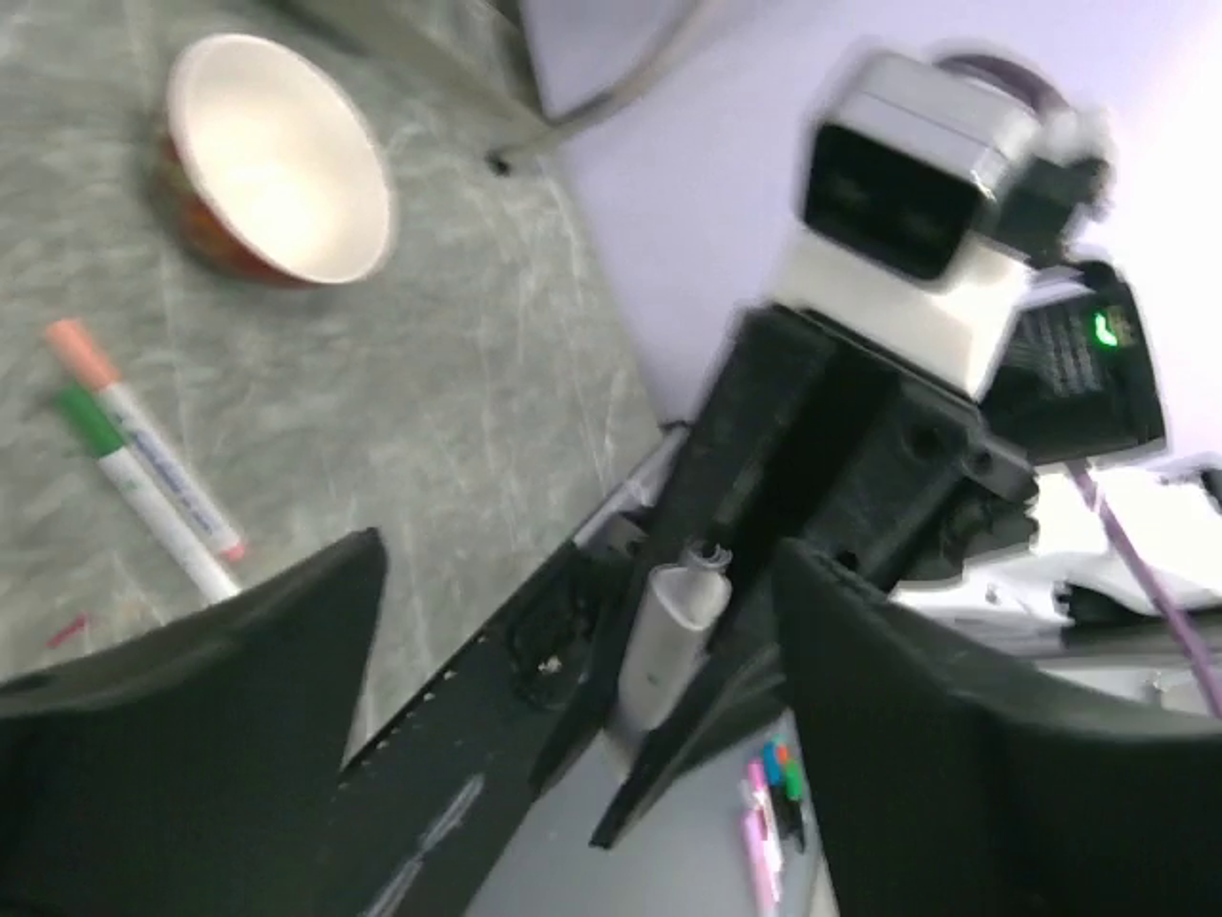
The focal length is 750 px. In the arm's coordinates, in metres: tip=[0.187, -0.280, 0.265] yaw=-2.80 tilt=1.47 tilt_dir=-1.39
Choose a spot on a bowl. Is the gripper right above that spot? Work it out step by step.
Bowl: pixel (273, 176)
Going straight down, the gripper lands at: (7, 679)
Error right in the picture ≈ 0.018 m
Error up in the picture ≈ 0.259 m
Picture right, in the arm's axes = (cos(yaw), sin(yaw)) = (cos(-2.80), sin(-2.80)) = (-0.942, -0.335)
Picture up, in the arm's axes = (-sin(yaw), cos(yaw)) = (0.335, -0.942)
Move = error right * picture right + error up * picture up = 0.018 * (-0.942, -0.335) + 0.259 * (0.335, -0.942) = (0.070, -0.250) m
Target = tip + move = (0.187, -0.280) + (0.070, -0.250) = (0.257, -0.530) m
Distance to move = sqrt(0.070^2 + (-0.250)^2) = 0.260 m
Lined up (within 0.02 m)? 0.260 >= 0.02, so no
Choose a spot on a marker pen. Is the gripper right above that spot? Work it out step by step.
Marker pen: pixel (69, 339)
Going straight down, the gripper lands at: (7, 679)
Error right in the picture ≈ -0.029 m (as if seen from straight overhead; perspective puts the point's pixel right of the landing spot)
Error up in the picture ≈ 0.129 m
Picture right, in the arm's axes = (cos(yaw), sin(yaw)) = (cos(-2.80), sin(-2.80)) = (-0.942, -0.335)
Picture up, in the arm's axes = (-sin(yaw), cos(yaw)) = (0.335, -0.942)
Move = error right * picture right + error up * picture up = -0.029 * (-0.942, -0.335) + 0.129 * (0.335, -0.942) = (0.071, -0.112) m
Target = tip + move = (0.187, -0.280) + (0.071, -0.112) = (0.258, -0.392) m
Distance to move = sqrt(0.071^2 + (-0.112)^2) = 0.133 m
Lined up (within 0.02 m)? 0.133 >= 0.02, so no
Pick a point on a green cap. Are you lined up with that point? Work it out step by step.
Green cap: pixel (86, 419)
Going straight down, the gripper lands at: (7, 679)
Error right in the picture ≈ -0.012 m (as if seen from straight overhead; perspective puts the point's pixel right of the landing spot)
Error up in the picture ≈ 0.100 m
Picture right, in the arm's axes = (cos(yaw), sin(yaw)) = (cos(-2.80), sin(-2.80)) = (-0.942, -0.335)
Picture up, in the arm's axes = (-sin(yaw), cos(yaw)) = (0.335, -0.942)
Move = error right * picture right + error up * picture up = -0.012 * (-0.942, -0.335) + 0.100 * (0.335, -0.942) = (0.045, -0.090) m
Target = tip + move = (0.187, -0.280) + (0.045, -0.090) = (0.232, -0.370) m
Distance to move = sqrt(0.045^2 + (-0.090)^2) = 0.101 m
Lined up (within 0.02 m)? 0.101 >= 0.02, so no
